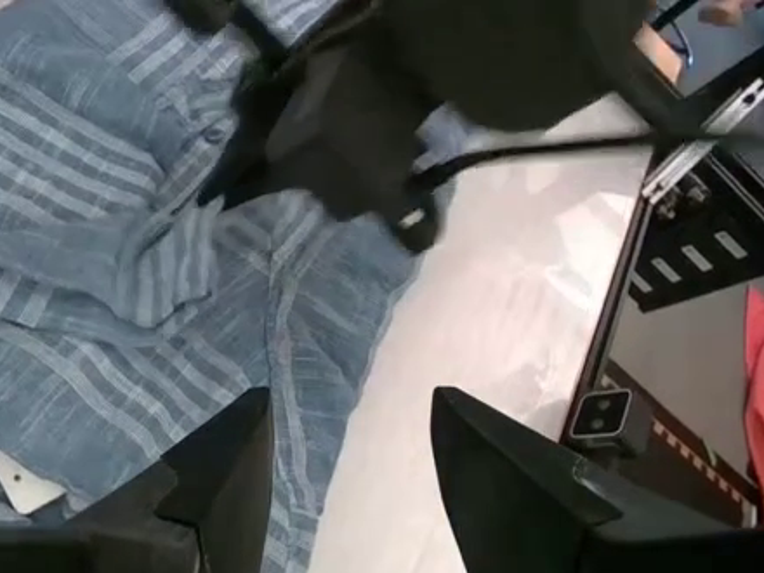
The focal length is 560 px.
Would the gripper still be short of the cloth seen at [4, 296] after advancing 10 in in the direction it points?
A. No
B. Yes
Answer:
A.
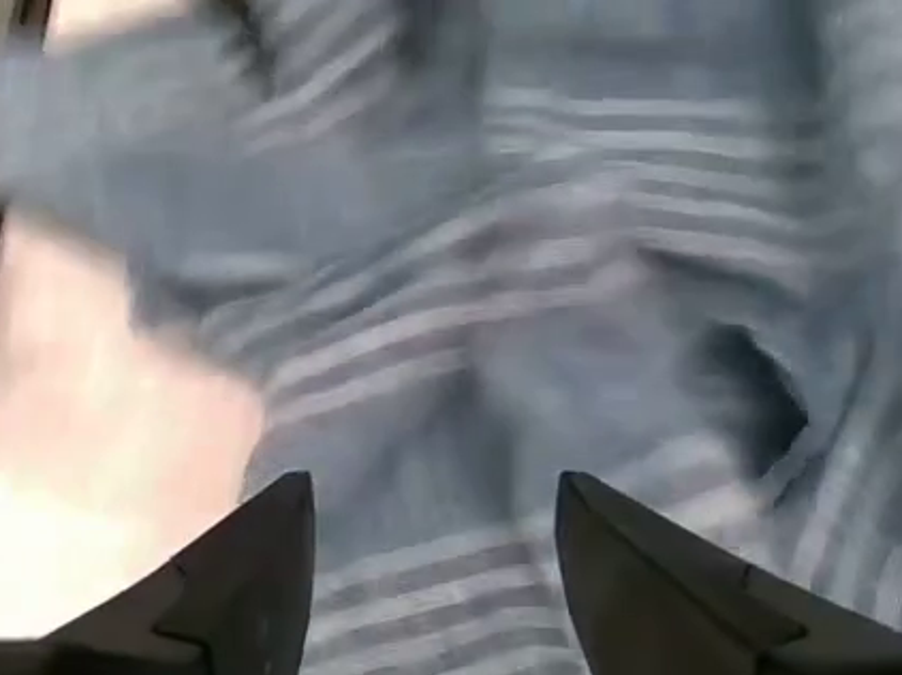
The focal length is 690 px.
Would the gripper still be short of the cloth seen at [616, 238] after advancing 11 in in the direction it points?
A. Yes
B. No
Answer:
B.
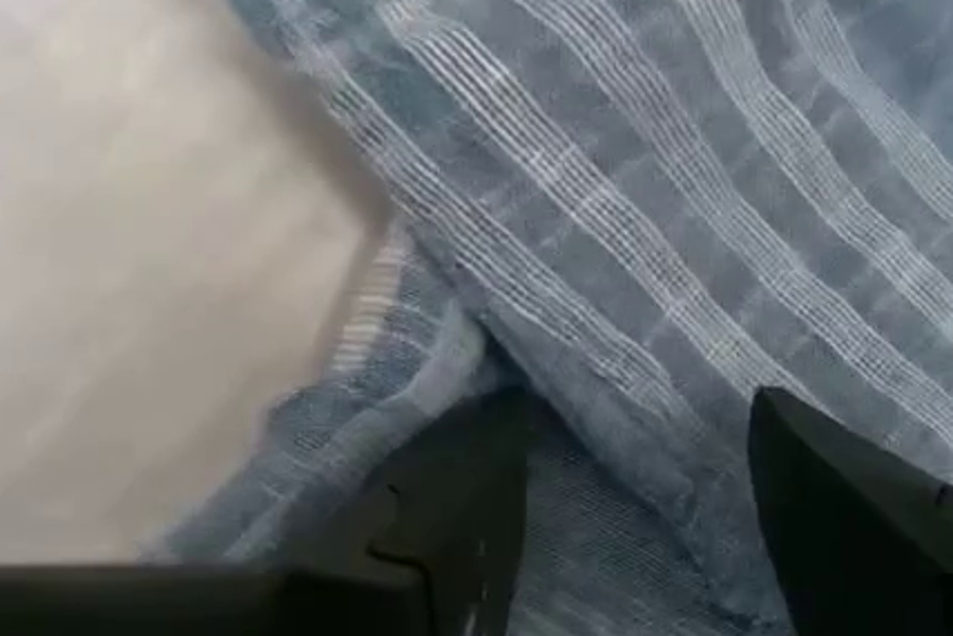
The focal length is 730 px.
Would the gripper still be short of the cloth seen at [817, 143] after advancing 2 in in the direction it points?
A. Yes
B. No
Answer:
B.
